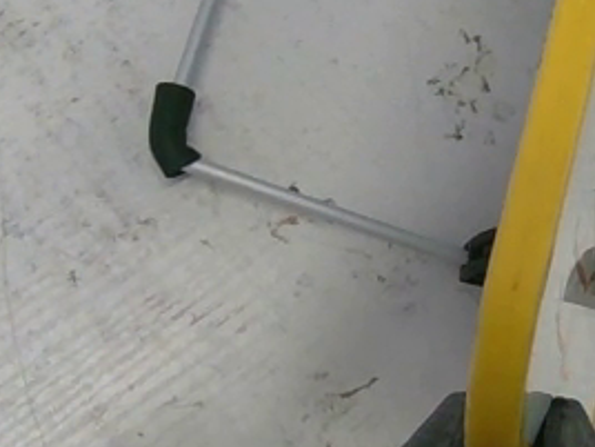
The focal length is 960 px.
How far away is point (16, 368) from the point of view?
0.922 ft

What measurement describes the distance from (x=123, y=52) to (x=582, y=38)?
22.3 centimetres

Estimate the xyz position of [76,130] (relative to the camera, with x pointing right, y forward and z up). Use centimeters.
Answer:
(-5.9, 29.7, 2.5)

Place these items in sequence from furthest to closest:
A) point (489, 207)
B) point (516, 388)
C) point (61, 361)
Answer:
point (489, 207)
point (61, 361)
point (516, 388)

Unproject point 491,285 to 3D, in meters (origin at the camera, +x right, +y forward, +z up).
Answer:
(0.019, 0.092, -0.006)

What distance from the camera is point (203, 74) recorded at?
305mm

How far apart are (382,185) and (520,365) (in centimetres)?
21.7

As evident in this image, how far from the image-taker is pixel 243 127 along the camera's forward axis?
0.30m

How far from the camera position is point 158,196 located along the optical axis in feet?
0.97

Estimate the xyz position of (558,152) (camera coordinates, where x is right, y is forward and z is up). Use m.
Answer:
(0.025, 0.092, 0.007)

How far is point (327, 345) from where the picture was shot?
294mm

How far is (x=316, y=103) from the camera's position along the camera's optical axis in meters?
0.31

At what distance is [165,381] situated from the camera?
285 mm

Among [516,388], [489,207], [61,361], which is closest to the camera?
[516,388]

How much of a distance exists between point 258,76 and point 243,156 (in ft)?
0.08

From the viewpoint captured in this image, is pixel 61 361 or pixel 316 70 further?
pixel 316 70

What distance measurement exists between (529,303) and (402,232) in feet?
0.70

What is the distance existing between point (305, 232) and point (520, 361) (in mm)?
210

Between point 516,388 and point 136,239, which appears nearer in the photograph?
point 516,388

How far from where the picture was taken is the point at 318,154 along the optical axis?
1.001ft

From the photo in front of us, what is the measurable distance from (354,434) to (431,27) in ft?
0.44

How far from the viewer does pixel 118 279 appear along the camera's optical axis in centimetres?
29.0
